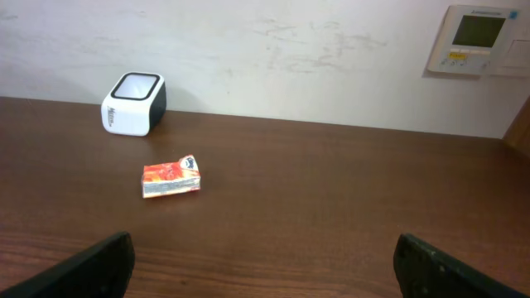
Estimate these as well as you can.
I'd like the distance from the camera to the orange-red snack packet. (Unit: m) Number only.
0.354

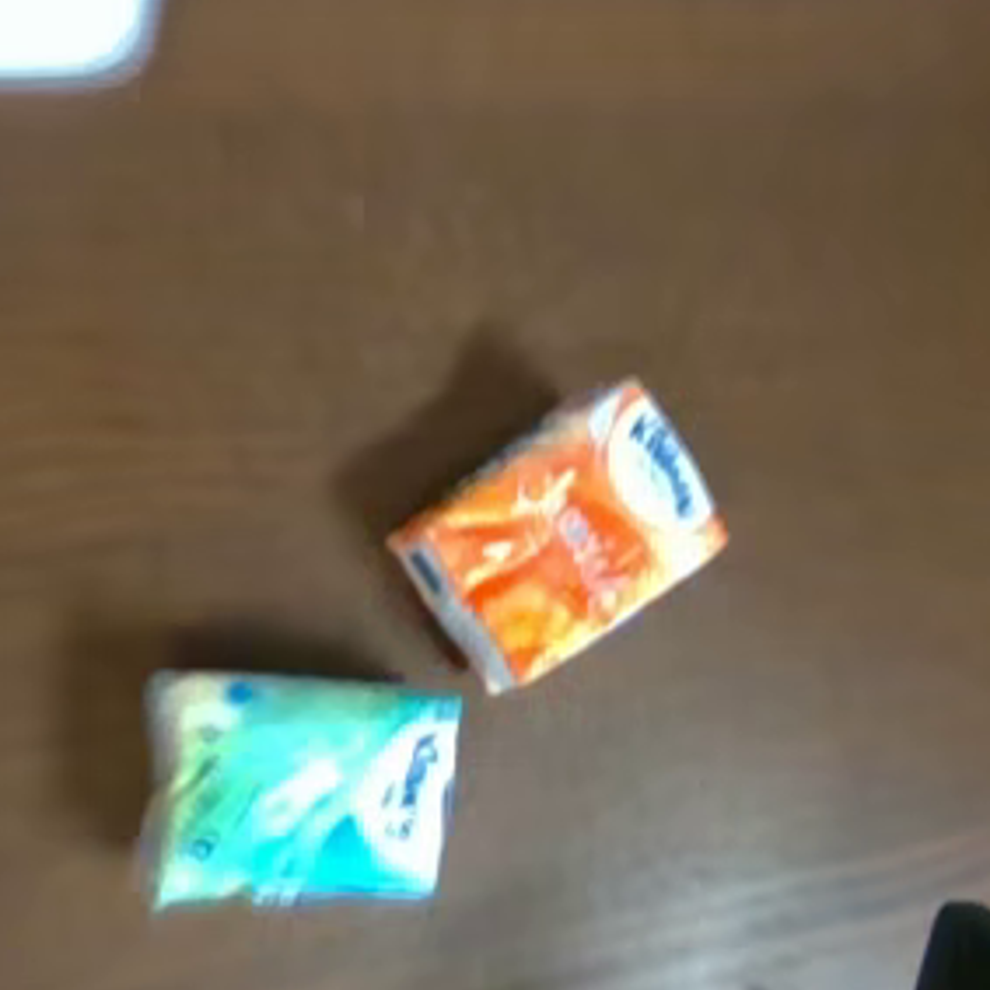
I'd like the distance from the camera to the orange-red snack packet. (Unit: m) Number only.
0.288

